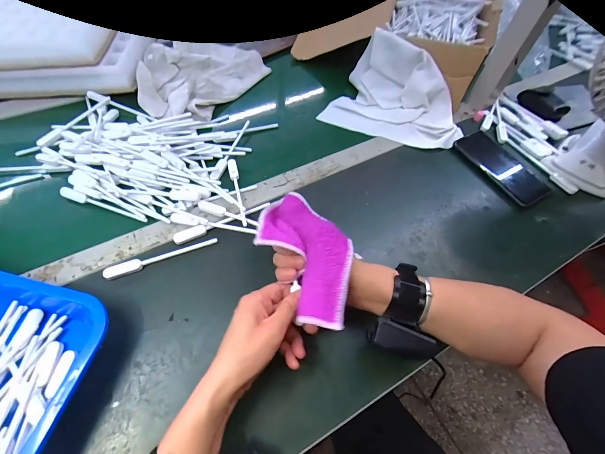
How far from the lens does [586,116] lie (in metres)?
0.56

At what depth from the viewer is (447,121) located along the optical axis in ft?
1.75

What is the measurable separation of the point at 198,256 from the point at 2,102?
0.54m

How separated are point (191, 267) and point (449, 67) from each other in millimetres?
588

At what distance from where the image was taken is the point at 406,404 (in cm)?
92.8

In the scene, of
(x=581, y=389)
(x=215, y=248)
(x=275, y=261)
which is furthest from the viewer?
(x=215, y=248)

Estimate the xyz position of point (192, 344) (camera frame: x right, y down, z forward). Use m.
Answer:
(-0.130, 0.139, 0.340)

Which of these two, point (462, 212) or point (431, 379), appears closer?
point (462, 212)

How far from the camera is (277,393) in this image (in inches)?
12.64

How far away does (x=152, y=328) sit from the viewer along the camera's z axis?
346mm

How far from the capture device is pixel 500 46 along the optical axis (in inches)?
19.76

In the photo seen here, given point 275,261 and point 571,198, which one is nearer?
point 275,261

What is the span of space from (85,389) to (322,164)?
0.43 meters

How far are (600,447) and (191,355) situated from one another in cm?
37.0

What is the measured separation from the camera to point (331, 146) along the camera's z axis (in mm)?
520

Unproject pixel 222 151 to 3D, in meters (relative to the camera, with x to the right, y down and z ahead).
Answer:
(-0.137, -0.129, 0.489)

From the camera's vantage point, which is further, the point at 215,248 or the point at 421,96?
the point at 421,96

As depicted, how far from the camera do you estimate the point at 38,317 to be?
33.3cm

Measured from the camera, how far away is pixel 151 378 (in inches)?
12.56

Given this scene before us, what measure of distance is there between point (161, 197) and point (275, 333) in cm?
28.0

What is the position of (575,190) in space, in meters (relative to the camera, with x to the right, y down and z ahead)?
(0.447, -0.059, 0.468)

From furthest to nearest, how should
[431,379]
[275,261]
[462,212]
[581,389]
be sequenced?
[431,379]
[462,212]
[275,261]
[581,389]

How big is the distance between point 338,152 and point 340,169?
41mm
